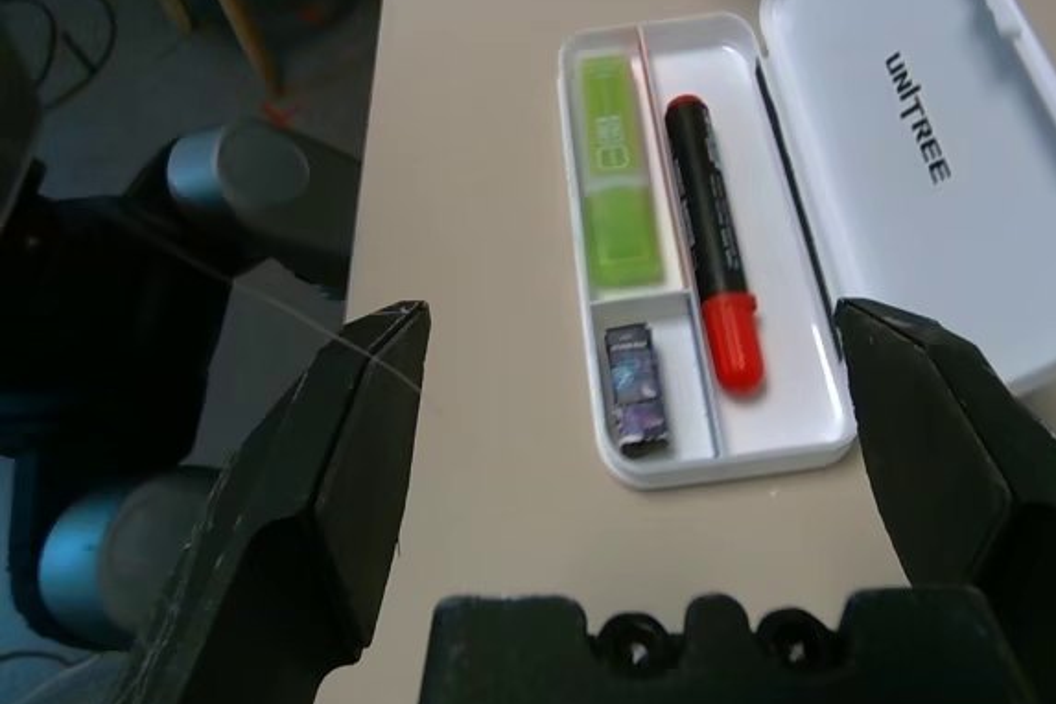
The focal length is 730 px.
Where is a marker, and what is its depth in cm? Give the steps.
Position in the image: (727, 303)
Endpoints: (690, 249), (735, 240)
Size in pixels = sqrt((735 - 690)^2 + (249 - 240)^2) = 46 px
Physical size: about 1.7 cm
Depth = focal length * physical size / size in pixels = 730 * 1.7 / 46 = 27.0 cm
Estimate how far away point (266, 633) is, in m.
0.074
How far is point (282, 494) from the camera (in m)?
0.078
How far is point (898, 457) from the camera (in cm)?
10.0
